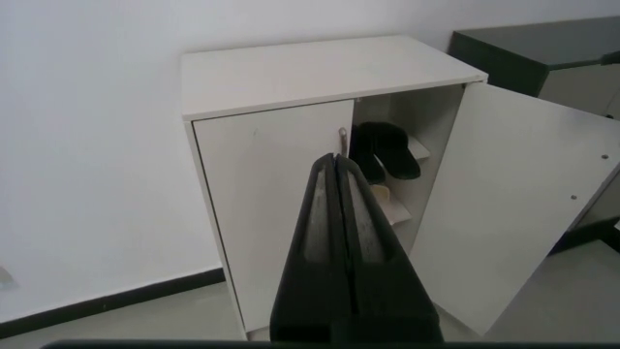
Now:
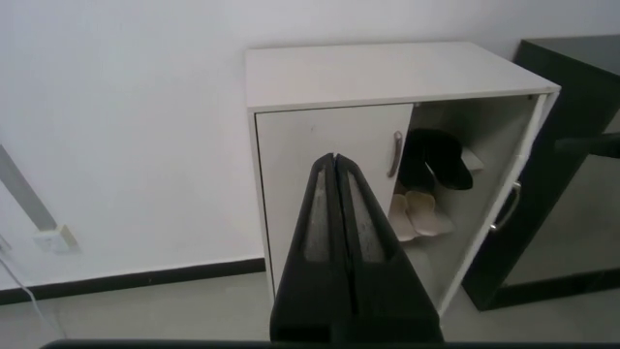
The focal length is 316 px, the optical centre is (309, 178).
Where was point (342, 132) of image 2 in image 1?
[286, 133]
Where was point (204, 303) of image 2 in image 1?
[168, 322]
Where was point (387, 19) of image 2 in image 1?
[324, 17]
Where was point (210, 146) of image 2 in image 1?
[155, 158]
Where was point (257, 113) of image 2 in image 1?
[194, 121]
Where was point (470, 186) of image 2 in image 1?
[418, 175]
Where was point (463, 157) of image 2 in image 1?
[410, 147]
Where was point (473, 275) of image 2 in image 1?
hidden
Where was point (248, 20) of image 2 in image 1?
[181, 24]
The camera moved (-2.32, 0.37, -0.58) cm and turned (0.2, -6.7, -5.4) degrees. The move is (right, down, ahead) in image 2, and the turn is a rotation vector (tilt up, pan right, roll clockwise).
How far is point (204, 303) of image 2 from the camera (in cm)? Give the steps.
Match in image 1: (168, 322)
Lens distortion: small
With the camera's turn undone = (168, 322) rotated by (-0.2, 6.7, 5.4) degrees = (198, 305)
Disparity in x = 198 − 204 = -6 px, too small to triangulate
Depth ≈ 105.2 cm
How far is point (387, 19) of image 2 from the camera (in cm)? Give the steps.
Match in image 1: (324, 17)
Lens distortion: small
With the camera's turn undone = (324, 17) rotated by (-0.2, 6.7, 5.4) degrees = (377, 20)
Disparity in x = 377 − 387 = -10 px
Pixels from centre = 377 − 309 = 68 px
Depth = (focal length × move right − pixels from centre × move ahead) ÷ disparity = (316 × (-2.32) − 68 × (-0.58)) ÷ (-10) = (-733.12 − (-39.44)) ÷ (-10) = -693.68 ÷ (-10) = 69.4 cm
